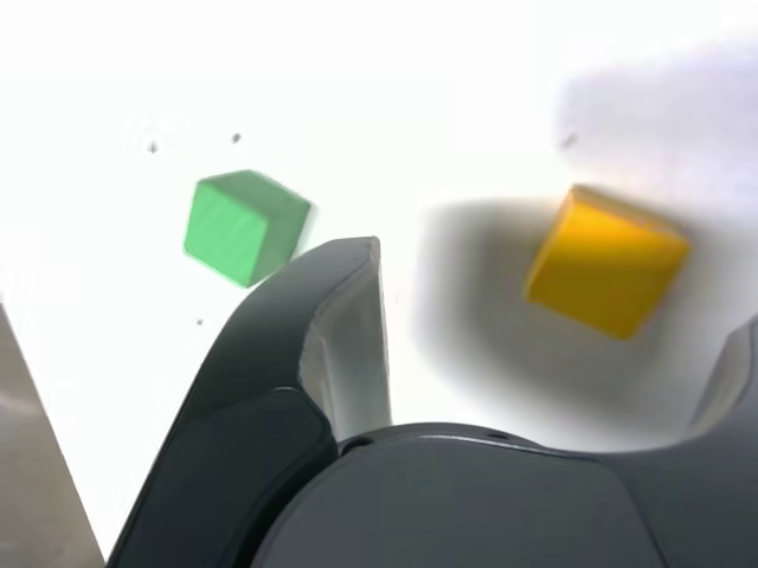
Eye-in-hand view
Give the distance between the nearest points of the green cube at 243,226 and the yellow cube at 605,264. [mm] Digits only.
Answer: 109
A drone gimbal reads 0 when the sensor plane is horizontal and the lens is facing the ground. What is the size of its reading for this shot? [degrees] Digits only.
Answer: 29
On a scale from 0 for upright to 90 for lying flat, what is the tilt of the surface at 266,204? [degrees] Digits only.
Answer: 1
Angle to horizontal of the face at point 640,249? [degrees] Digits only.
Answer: 3
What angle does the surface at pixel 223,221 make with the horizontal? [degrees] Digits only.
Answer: 1
